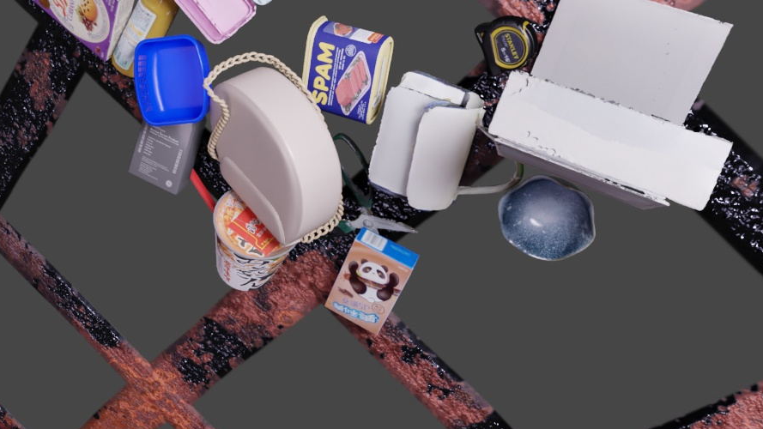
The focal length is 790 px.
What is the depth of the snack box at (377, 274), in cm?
109.6
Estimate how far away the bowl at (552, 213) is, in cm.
92.3
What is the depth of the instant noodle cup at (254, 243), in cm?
112.2
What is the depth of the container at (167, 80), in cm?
104.8
